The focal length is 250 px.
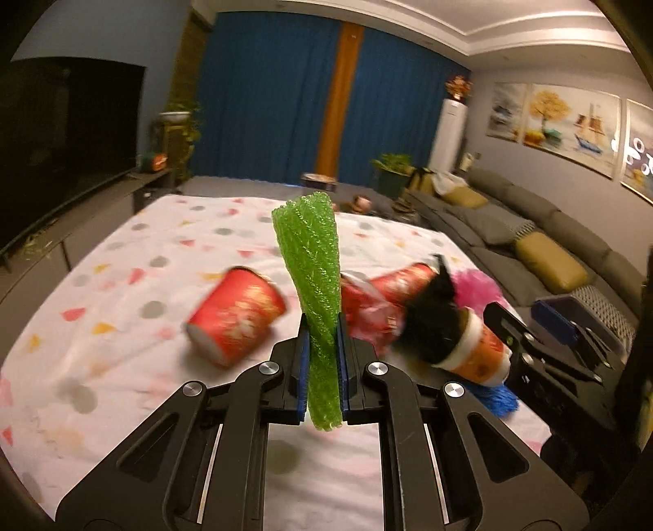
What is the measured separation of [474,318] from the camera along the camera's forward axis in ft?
0.668

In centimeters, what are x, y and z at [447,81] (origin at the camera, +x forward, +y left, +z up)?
(250.9, -174.0, 251.4)

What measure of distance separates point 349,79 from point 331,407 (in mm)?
3351

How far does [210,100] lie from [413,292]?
10.962 ft

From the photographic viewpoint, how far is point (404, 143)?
2971 mm

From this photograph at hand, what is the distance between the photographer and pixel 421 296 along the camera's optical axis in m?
0.229

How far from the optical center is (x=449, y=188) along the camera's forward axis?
235.3 centimetres

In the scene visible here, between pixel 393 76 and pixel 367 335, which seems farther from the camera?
pixel 393 76

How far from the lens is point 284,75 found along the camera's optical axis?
2.408m

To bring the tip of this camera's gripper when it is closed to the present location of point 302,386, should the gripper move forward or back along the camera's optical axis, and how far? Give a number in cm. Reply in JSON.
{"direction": "back", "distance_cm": 5.9}

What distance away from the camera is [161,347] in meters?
0.193

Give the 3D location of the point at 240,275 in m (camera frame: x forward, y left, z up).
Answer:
(0.231, 0.081, -0.015)

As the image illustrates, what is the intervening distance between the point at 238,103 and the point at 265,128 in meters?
0.509

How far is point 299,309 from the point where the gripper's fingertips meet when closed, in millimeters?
164

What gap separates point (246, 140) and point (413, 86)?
7.602 feet

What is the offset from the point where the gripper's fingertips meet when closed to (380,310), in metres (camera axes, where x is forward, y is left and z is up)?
(0.087, -0.051, -0.011)

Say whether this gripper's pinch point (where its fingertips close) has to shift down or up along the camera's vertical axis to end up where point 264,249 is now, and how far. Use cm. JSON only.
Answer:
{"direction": "up", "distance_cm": 5.1}

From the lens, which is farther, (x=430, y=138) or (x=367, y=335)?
(x=430, y=138)

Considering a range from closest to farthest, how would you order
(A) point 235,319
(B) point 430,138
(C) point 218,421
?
(C) point 218,421, (A) point 235,319, (B) point 430,138

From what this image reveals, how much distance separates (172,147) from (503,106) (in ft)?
11.776

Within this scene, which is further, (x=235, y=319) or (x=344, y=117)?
(x=344, y=117)

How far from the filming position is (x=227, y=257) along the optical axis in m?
0.351

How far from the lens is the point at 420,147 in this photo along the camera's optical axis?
301.2 centimetres

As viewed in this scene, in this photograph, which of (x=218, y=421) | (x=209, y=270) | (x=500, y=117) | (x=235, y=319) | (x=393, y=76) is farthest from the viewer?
(x=393, y=76)

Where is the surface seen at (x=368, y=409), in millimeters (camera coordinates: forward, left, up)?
(63, -13, -44)

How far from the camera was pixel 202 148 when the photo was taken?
2.719 meters

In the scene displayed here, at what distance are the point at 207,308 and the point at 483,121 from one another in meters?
3.566
